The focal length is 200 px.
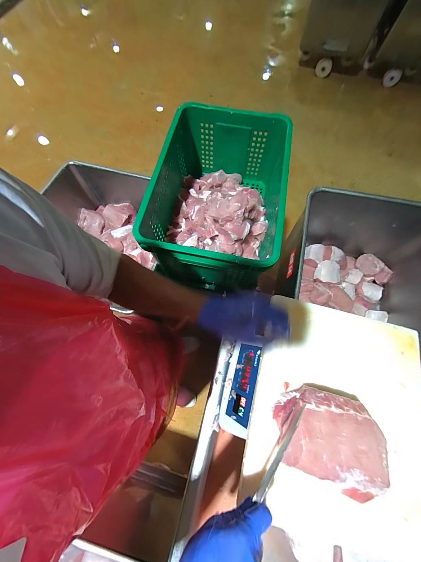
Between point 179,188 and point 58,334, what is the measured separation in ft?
2.303

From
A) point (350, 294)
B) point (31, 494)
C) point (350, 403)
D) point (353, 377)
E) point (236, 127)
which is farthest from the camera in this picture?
point (350, 294)

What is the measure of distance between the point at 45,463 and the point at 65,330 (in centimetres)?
10.5

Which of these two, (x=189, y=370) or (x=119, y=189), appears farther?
(x=189, y=370)

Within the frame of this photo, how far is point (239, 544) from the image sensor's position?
0.237 meters

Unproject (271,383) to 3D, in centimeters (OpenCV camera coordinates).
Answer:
(11.7, 19.4, 38.5)

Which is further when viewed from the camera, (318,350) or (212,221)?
(212,221)

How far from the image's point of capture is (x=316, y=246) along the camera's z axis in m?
1.264

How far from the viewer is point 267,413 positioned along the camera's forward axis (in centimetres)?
36.5

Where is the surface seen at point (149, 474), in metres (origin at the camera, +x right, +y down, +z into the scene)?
(-0.268, 0.844, 0.885)

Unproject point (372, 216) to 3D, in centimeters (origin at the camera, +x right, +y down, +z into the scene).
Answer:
(81.5, -32.4, 102.2)

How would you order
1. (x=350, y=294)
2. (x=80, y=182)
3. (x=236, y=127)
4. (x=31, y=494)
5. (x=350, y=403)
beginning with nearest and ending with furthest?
1. (x=31, y=494)
2. (x=350, y=403)
3. (x=236, y=127)
4. (x=80, y=182)
5. (x=350, y=294)

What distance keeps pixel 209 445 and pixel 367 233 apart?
1278 millimetres

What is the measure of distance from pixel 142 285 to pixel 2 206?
0.208 meters

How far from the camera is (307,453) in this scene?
0.996 ft

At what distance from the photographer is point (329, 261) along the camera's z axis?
3.941ft

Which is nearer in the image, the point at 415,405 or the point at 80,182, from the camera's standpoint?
the point at 415,405

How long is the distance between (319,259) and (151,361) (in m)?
1.177

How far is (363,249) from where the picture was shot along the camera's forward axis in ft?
4.139

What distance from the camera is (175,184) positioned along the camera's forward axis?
2.305 feet

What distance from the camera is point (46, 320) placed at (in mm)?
142

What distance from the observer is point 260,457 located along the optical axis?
1.129ft

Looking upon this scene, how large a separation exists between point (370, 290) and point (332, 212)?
1.843 ft
